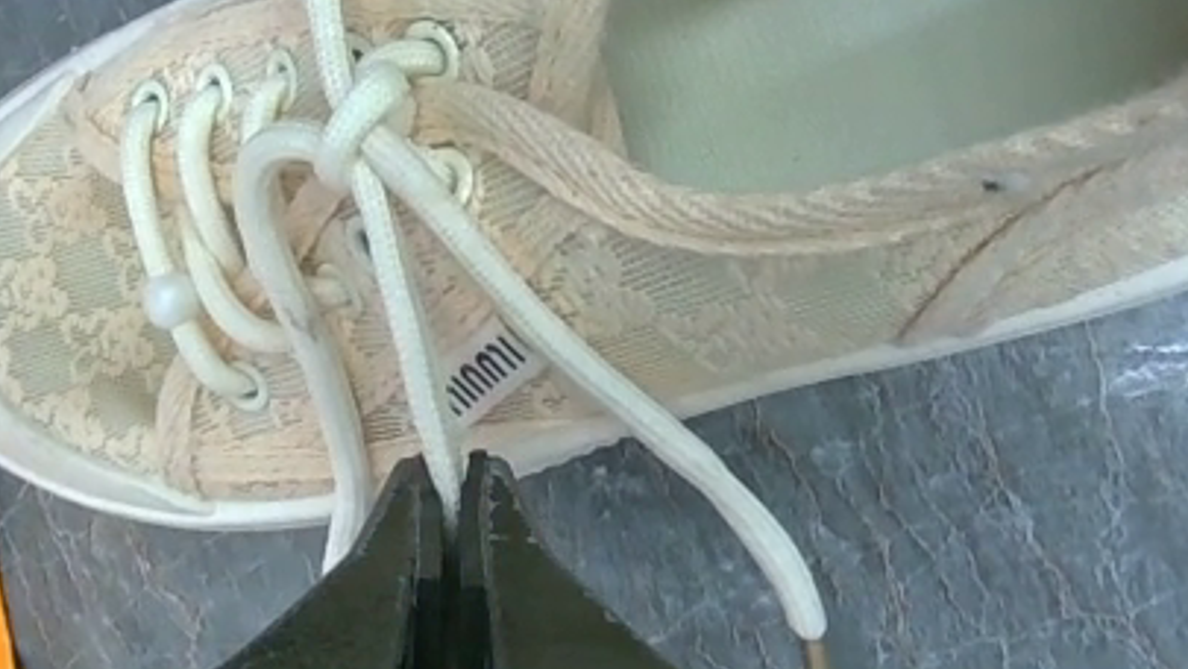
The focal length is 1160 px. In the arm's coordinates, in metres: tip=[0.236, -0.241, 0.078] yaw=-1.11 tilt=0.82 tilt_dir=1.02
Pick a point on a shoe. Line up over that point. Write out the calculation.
Shoe: at (960, 27)
Where the gripper would land: (513, 454)
Gap right in the picture ≈ 0.054 m
Gap up in the picture ≈ 0.057 m
Picture right, in the arm's axes = (cos(yaw), sin(yaw)) = (cos(-1.11), sin(-1.11)) = (0.445, -0.896)
Picture up, in the arm's axes = (-sin(yaw), cos(yaw)) = (0.896, 0.445)
Move = gap right × picture right + gap up × picture up = 0.054 × (0.445, -0.896) + 0.057 × (0.896, 0.445) = (0.075, -0.023) m
Goal = tip + move = (0.236, -0.241) + (0.075, -0.023) = (0.311, -0.264) m
Length of the move = √(0.075² + (-0.023)²) = 0.078 m
Lined up to begin with (within 0.02 m)? 0.078 ≥ 0.02, so no
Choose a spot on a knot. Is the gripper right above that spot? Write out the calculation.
Knot: at (379, 89)
Where the gripper would land: (513, 454)
Gap right in the picture ≈ -0.004 m
Gap up in the picture ≈ 0.050 m
Picture right, in the arm's axes = (cos(yaw), sin(yaw)) = (cos(-1.11), sin(-1.11)) = (0.445, -0.896)
Picture up, in the arm's axes = (-sin(yaw), cos(yaw)) = (0.896, 0.445)
Move = gap right × picture right + gap up × picture up = -0.004 × (0.445, -0.896) + 0.050 × (0.896, 0.445) = (0.043, 0.026) m
Goal = tip + move = (0.236, -0.241) + (0.043, 0.026) = (0.279, -0.215) m
Length of the move = √(0.043² + 0.026²) = 0.050 m
Lined up (within 0.02 m)? 0.050 ≥ 0.02, so no
